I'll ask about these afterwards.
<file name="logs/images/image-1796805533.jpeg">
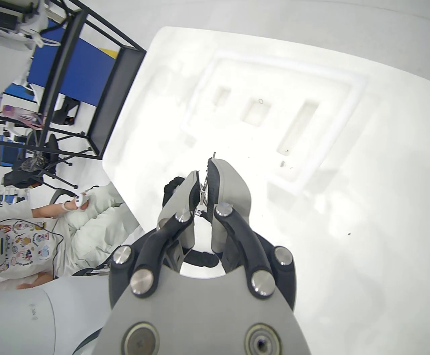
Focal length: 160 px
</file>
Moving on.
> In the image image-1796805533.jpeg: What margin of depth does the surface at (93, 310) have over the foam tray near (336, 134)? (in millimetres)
152 mm
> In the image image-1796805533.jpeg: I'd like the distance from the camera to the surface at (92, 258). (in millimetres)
789 mm
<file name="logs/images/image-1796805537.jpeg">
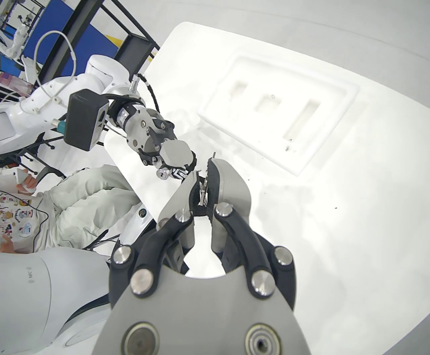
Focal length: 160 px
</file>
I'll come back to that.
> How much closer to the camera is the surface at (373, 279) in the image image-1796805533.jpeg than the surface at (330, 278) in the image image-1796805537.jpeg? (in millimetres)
74 mm
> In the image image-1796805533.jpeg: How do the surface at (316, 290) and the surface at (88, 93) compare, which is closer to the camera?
the surface at (316, 290)
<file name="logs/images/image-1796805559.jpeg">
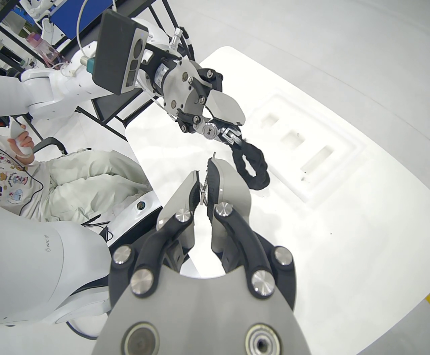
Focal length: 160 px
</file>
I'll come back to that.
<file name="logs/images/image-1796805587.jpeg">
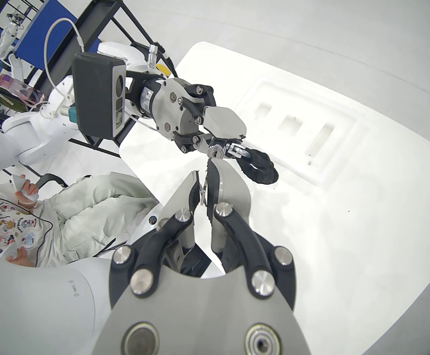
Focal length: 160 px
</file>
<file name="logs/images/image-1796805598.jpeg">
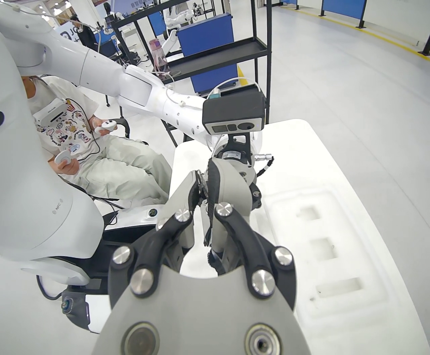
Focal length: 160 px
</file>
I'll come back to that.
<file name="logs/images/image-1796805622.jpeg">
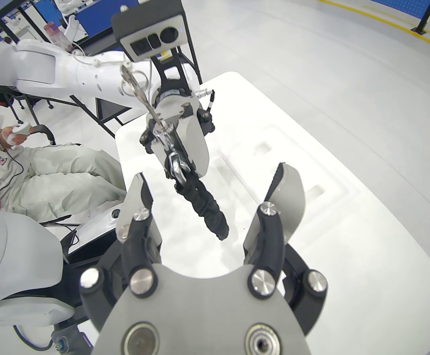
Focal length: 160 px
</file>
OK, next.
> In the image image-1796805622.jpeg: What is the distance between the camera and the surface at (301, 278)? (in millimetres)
69 mm
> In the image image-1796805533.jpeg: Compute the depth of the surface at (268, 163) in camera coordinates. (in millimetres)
288 mm
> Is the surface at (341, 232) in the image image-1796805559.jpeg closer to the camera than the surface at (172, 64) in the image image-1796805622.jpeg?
no
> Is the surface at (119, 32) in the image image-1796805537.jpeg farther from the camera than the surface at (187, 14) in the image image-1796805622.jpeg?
no
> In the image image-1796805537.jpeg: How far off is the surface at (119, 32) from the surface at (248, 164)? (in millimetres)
2362 mm
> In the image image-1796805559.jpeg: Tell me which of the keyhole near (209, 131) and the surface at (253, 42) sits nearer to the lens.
the keyhole near (209, 131)
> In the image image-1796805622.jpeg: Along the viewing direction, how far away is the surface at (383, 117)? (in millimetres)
991 mm
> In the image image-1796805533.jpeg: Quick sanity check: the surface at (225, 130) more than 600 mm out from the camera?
no
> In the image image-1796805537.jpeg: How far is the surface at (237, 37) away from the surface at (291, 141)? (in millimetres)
350 mm
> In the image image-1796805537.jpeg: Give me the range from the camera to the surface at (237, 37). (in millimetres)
444 mm
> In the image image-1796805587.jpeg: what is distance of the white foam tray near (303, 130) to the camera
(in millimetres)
423 mm
